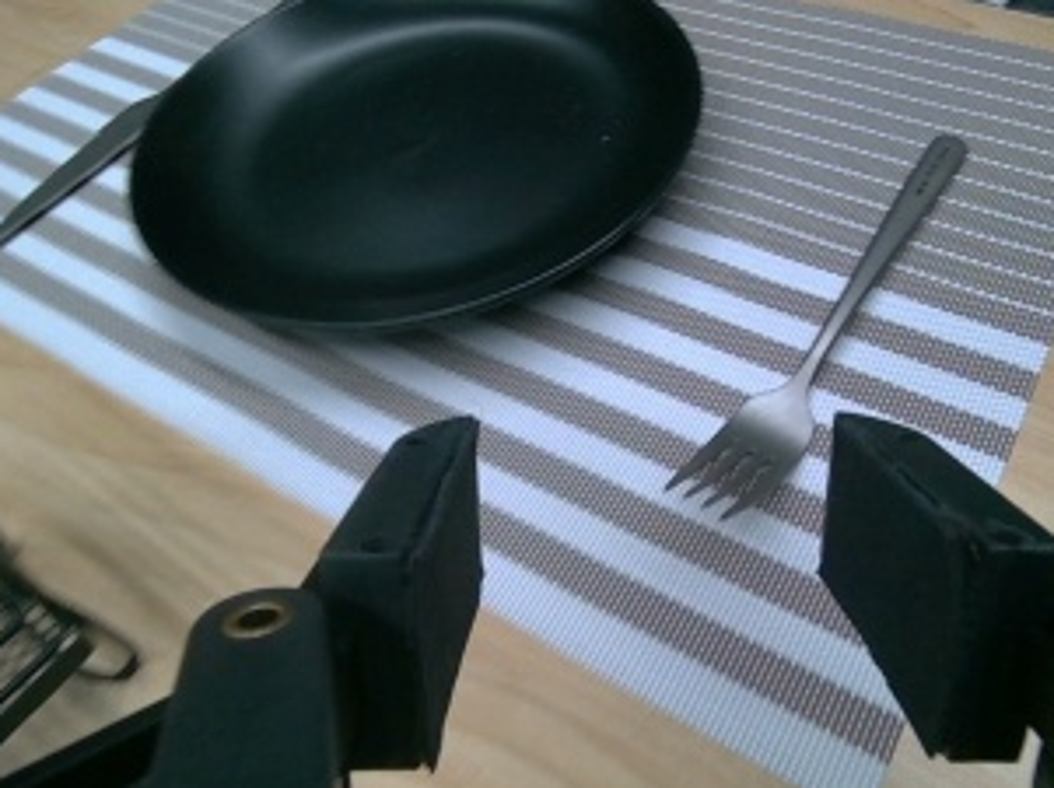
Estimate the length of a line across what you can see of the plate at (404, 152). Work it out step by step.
Real span ≈ 19.8 cm
Edges: (134, 166), (677, 166)
Apparent span = 677 - 134 = 543 px
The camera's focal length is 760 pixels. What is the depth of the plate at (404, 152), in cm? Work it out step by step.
Depth = focal length × real span / apparent span = 760 × 19.8 / 543 = 27.7 cm
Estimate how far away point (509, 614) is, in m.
0.201
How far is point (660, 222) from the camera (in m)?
0.272
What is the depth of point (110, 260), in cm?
29.1
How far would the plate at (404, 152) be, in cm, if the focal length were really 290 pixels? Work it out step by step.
Depth = focal length × real span / apparent span = 290 × 19.8 / 543 = 10.6 cm
